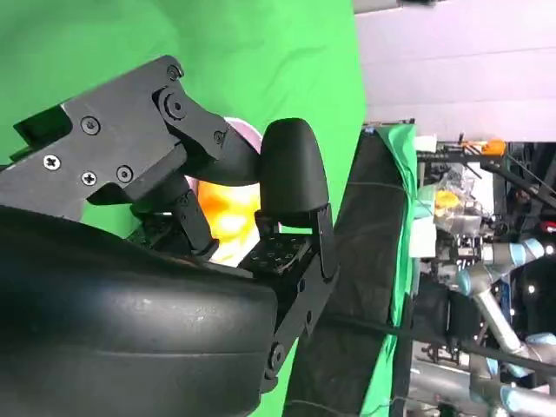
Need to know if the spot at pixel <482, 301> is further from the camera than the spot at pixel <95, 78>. yep
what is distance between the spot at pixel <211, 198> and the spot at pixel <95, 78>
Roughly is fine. around 115 mm
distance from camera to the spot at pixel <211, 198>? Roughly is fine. around 274 mm
